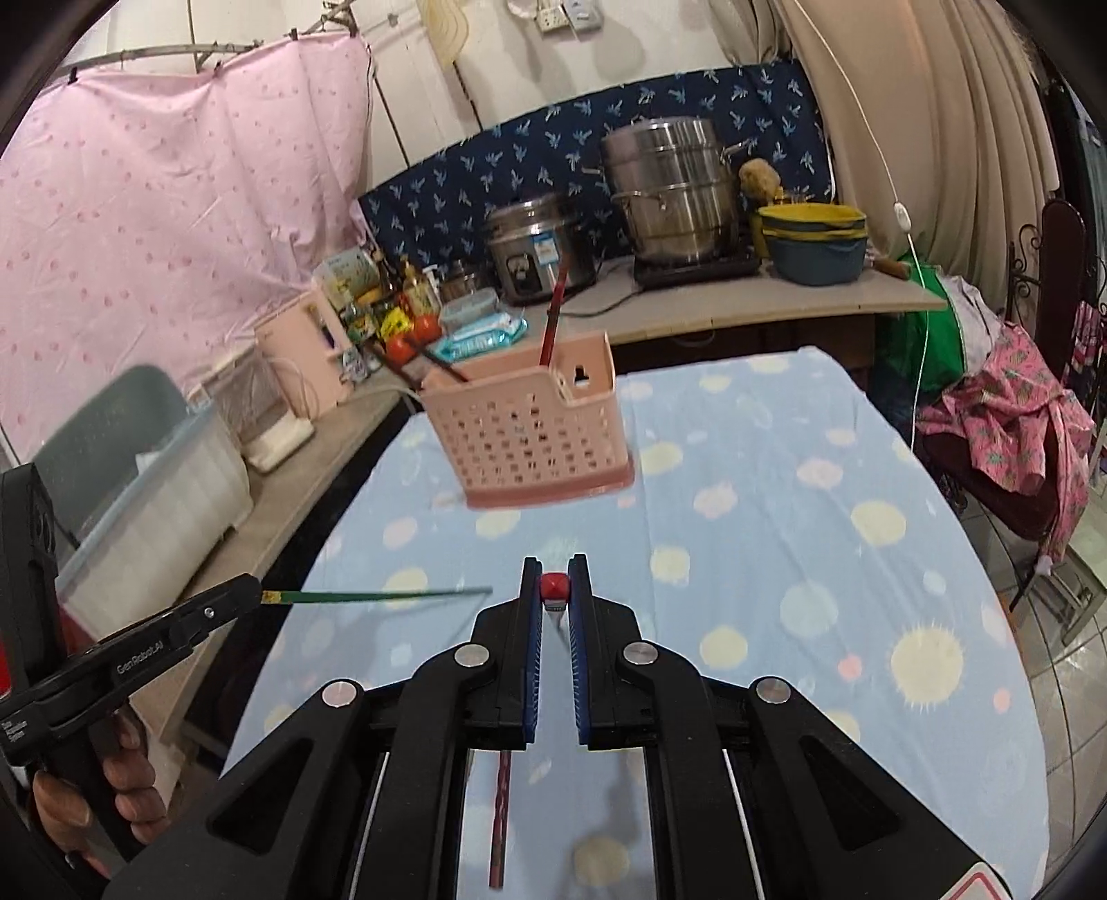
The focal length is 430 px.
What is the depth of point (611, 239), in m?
1.151
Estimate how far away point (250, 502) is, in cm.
55.8
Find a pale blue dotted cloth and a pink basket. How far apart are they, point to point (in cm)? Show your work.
Pale blue dotted cloth: at (778, 536), depth ≈ 31.9 cm
Pink basket: at (528, 435), depth ≈ 40.1 cm
Difference in the image plane ≈ 22.7 cm
Depth difference = 40.1 − 31.9 = 8.2 cm
Distance = √(difference in the image plane² + depth difference²) = √(22.7² + 8.2²) = 24.1 cm
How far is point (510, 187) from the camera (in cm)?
106.3
